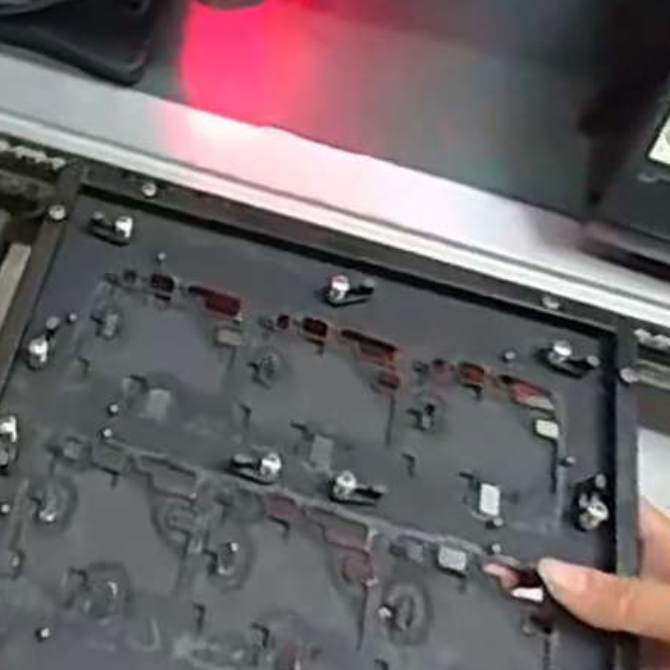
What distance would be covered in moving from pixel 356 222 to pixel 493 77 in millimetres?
113

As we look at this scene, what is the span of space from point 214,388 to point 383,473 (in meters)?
0.077

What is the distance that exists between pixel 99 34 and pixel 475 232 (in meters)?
0.210

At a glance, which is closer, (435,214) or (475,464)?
(475,464)

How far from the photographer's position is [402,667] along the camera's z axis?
40.5 cm

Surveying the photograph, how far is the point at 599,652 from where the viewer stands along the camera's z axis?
0.422 metres

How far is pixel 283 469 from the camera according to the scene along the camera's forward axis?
1.394ft

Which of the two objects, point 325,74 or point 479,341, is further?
point 325,74

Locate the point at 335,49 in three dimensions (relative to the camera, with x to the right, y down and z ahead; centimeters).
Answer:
(0.1, -16.0, 55.9)

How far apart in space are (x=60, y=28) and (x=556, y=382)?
11.29 inches

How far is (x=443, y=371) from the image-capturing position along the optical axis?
46.3cm

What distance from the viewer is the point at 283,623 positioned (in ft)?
1.315

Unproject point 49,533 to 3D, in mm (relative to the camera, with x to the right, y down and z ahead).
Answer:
(-110, 77, 391)

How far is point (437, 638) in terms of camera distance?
0.414 m

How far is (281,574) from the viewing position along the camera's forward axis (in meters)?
0.408

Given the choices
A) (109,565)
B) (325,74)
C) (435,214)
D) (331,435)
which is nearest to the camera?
(109,565)

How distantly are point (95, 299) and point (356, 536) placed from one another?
5.76 inches

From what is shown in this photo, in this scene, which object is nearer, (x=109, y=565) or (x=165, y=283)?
(x=109, y=565)

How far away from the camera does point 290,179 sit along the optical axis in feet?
1.637

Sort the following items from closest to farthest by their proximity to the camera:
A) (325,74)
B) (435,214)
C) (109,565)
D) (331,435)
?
(109,565) → (331,435) → (435,214) → (325,74)

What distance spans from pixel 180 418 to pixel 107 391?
0.107ft

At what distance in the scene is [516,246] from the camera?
50.4 cm

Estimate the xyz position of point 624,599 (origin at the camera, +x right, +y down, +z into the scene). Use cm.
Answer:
(10.2, 9.3, 40.4)
